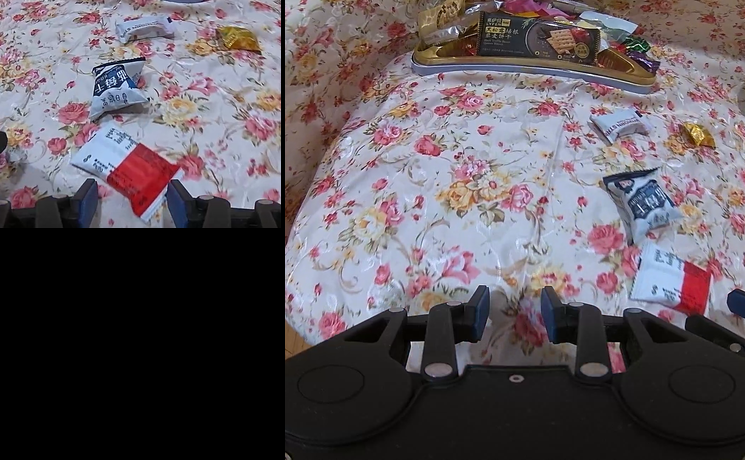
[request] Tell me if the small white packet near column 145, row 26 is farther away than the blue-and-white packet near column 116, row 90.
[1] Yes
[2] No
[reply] [1] Yes
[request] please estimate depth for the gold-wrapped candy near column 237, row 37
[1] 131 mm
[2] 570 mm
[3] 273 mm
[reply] [3] 273 mm
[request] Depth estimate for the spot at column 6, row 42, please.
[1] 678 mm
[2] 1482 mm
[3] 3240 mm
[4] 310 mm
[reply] [4] 310 mm
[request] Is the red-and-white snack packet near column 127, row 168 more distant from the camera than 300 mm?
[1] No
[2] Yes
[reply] [1] No
